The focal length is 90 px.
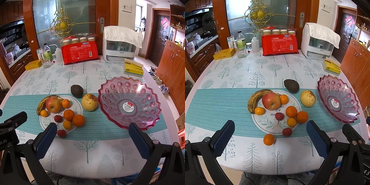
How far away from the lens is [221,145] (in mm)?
62

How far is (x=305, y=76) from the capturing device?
19.50 inches

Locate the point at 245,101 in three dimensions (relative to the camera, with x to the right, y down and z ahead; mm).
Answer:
(-137, 38, 361)

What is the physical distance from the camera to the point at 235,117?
308 mm

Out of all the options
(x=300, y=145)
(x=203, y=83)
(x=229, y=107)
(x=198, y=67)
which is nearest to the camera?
(x=300, y=145)

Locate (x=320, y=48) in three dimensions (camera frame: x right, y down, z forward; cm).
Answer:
(34.3, -34.2, 56.0)

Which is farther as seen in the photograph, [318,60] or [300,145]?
[318,60]

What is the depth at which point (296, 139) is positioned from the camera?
0.908 feet

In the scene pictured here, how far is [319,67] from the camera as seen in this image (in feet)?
1.90

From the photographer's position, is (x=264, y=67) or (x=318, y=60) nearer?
(x=264, y=67)

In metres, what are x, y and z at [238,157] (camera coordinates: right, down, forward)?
(-0.129, 0.222, 0.213)

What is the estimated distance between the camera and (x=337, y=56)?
2434 millimetres

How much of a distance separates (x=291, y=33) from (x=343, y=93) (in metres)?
0.56

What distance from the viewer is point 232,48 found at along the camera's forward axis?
0.63 meters

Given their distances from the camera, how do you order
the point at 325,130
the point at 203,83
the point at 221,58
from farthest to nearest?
the point at 221,58 → the point at 203,83 → the point at 325,130

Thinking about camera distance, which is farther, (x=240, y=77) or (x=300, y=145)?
(x=240, y=77)

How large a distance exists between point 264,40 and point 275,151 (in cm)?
63.9

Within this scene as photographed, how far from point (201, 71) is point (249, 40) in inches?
47.54

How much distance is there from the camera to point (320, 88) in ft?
1.24

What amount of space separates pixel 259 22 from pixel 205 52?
131.7 cm

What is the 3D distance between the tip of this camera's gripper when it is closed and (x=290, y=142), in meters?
0.20

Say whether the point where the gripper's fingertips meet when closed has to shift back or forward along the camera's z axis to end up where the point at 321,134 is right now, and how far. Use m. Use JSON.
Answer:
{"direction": "back", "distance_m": 0.053}

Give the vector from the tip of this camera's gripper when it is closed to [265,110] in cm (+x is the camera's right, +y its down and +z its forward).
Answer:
(-3.5, 3.3, 21.2)

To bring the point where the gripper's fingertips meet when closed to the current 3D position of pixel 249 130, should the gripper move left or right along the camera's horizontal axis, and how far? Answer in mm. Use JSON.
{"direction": "left", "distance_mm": 89}

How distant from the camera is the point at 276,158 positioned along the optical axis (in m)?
0.23

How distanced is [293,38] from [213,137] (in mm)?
727

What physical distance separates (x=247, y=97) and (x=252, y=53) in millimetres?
451
